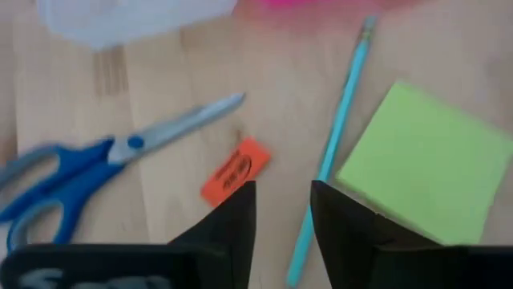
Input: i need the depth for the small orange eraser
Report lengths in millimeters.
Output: 162 mm
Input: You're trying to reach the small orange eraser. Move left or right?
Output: Left
